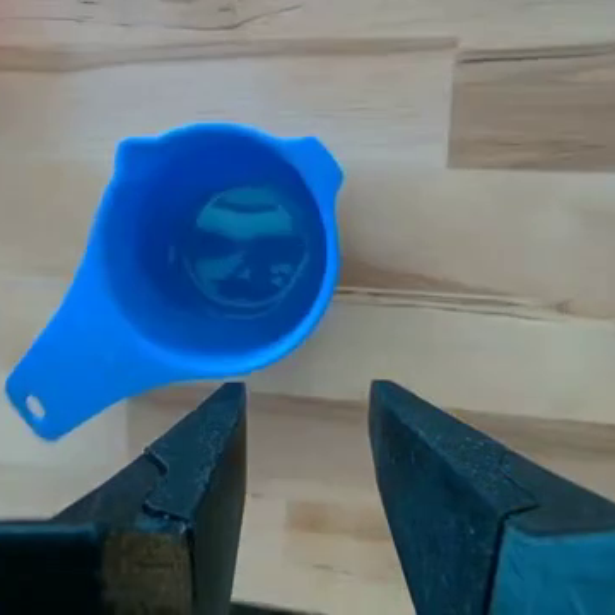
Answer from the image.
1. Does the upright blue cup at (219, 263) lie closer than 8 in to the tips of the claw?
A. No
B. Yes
B. Yes
